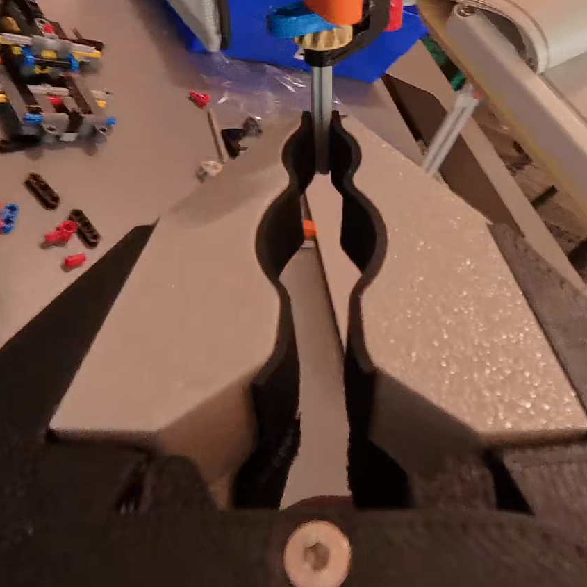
- range delta point x=377, y=82 minus point x=516, y=422: 56.6 centimetres.
- point x=413, y=65 depth value: 75.2 centimetres.
- depth of point x=141, y=392: 7.3 centimetres.
- point x=240, y=308 depth (from camera): 8.1 centimetres.
- lens-to-point x=444, y=60 distance: 250.9 centimetres.
- point x=353, y=221 distance from viewpoint: 10.4 centimetres.
